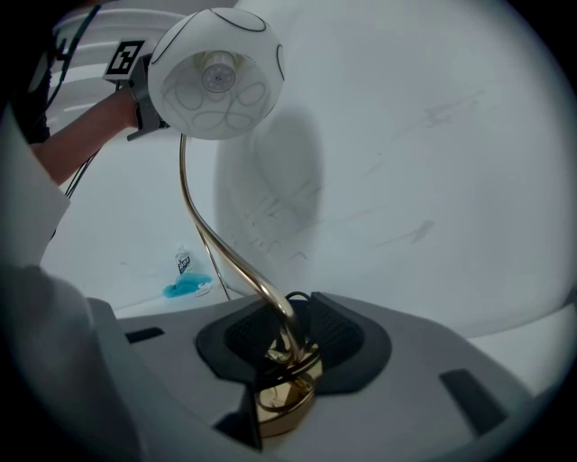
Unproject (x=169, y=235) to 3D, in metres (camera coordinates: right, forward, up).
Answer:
(-0.538, 0.489, -0.032)

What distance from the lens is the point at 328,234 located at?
0.14 meters

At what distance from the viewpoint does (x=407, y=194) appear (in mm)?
85

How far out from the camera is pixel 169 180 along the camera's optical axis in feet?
1.69

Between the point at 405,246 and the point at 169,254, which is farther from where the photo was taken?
the point at 169,254

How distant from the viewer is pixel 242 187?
24.0cm

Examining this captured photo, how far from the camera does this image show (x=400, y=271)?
0.312 ft

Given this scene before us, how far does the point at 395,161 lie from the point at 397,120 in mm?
36

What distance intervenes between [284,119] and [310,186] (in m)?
0.10

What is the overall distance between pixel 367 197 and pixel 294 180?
0.09 metres

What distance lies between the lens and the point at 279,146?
0.16m

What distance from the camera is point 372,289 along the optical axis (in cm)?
11.3

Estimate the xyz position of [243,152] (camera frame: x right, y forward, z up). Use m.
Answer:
(-0.085, 0.222, 0.138)

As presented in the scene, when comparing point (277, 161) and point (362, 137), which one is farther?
point (277, 161)

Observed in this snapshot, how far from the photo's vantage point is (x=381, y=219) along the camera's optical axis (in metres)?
0.10

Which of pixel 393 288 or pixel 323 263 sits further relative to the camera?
pixel 323 263

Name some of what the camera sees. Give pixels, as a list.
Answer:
- shade [215,73]
- stem [203,230]

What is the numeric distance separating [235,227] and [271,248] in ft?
0.40
